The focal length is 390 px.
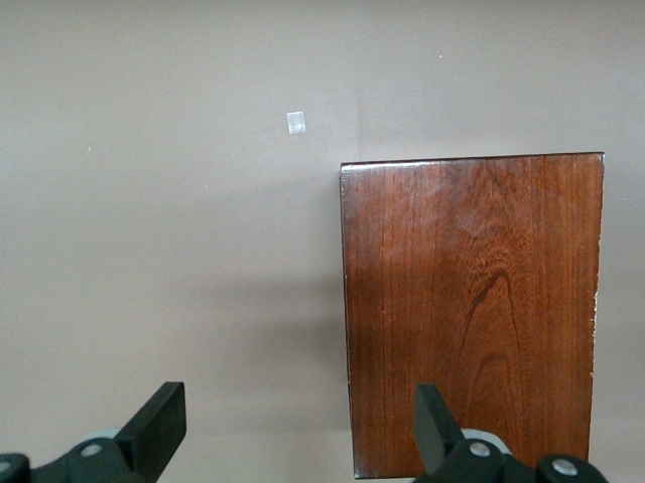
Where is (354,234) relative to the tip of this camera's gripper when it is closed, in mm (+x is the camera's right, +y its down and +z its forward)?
(39, -73, 224)

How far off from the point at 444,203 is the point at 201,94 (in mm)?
399

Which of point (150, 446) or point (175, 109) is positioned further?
point (175, 109)

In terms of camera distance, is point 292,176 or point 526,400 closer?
point 526,400

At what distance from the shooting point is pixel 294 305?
61.5 centimetres

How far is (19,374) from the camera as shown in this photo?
63.7 centimetres

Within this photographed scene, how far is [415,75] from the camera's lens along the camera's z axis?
1.853 ft

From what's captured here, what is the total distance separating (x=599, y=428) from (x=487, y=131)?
522 millimetres

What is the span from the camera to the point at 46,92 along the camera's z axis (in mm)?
573

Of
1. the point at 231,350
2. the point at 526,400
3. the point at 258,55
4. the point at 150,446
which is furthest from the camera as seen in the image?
the point at 231,350

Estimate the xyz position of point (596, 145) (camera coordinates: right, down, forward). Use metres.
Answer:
(0.403, -0.150, 0.576)

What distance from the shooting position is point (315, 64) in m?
0.564

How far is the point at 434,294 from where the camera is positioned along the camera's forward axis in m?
0.396

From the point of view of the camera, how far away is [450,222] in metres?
0.386

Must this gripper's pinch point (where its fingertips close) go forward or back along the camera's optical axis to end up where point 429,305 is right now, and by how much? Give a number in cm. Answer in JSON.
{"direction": "forward", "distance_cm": 23.4}

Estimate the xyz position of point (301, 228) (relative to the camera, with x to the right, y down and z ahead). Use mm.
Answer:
(-36, -26, 598)

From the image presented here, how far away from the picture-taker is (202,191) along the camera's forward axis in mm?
592

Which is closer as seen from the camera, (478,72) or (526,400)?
(526,400)

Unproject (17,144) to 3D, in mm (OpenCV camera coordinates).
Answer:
(-465, -153, 584)

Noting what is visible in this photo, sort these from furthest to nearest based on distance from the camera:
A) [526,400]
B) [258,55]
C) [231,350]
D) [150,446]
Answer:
[231,350]
[258,55]
[526,400]
[150,446]

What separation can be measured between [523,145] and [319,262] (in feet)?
1.152

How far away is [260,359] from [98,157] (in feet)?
1.312

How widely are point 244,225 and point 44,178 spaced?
1.027ft

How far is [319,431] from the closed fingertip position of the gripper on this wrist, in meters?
0.540

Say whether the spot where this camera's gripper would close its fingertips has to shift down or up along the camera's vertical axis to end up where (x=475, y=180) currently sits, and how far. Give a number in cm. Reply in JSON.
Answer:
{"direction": "up", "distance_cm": 12.6}

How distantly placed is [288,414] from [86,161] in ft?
1.670

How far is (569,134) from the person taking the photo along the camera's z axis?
574 millimetres
